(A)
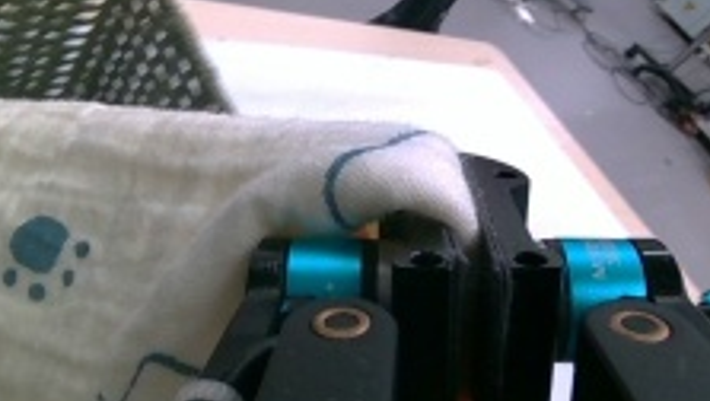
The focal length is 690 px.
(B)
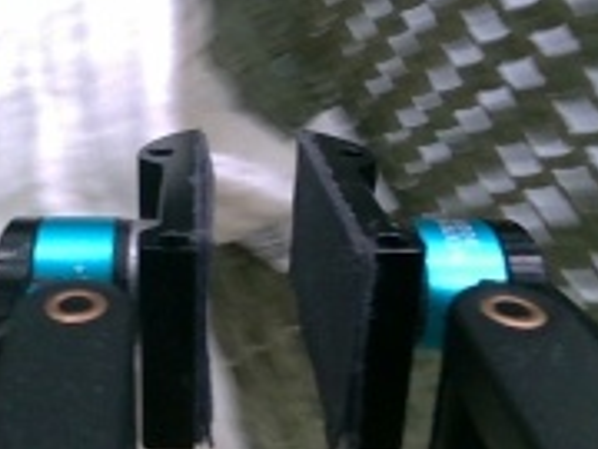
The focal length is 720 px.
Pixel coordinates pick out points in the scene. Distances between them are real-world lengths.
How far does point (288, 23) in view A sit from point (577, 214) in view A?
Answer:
0.345 m
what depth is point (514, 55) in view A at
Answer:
2.830 m
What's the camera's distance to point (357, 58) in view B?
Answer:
0.184 m
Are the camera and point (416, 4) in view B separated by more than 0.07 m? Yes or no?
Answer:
yes
